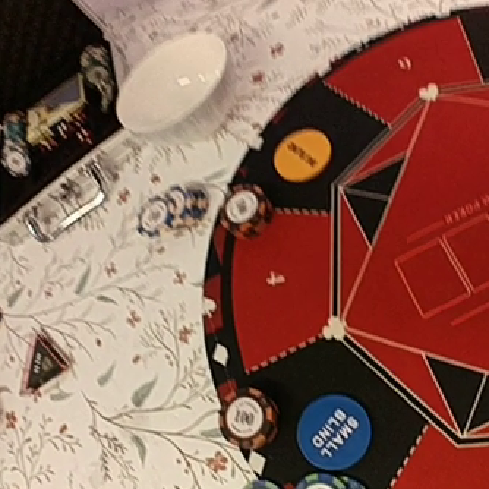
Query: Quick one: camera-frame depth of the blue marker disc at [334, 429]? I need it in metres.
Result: 0.308m
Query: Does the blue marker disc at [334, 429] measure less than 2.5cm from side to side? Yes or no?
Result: no
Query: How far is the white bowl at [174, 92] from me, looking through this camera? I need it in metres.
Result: 0.439m
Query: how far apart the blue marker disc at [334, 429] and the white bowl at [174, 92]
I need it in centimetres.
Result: 34.1cm
